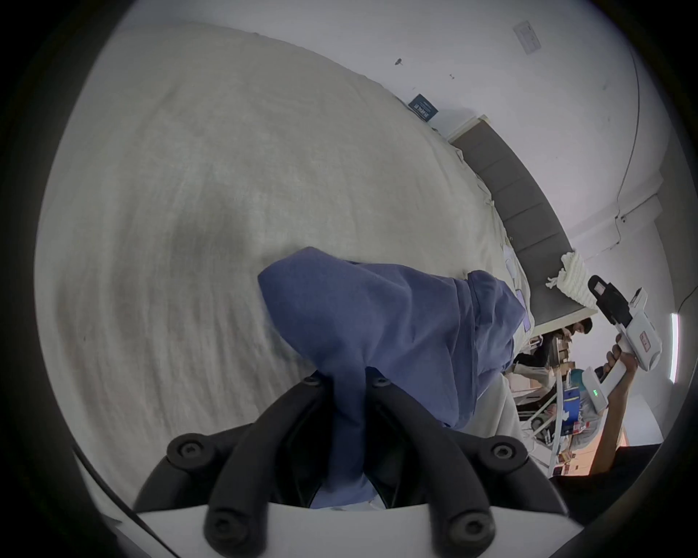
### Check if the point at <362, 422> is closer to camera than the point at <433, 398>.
yes

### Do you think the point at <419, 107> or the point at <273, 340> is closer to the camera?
the point at <273, 340>

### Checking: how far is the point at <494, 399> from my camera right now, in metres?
0.358 meters

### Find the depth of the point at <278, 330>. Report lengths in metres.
0.107 meters

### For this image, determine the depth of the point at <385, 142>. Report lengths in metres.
0.297 meters

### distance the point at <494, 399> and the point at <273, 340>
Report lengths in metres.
0.531 meters

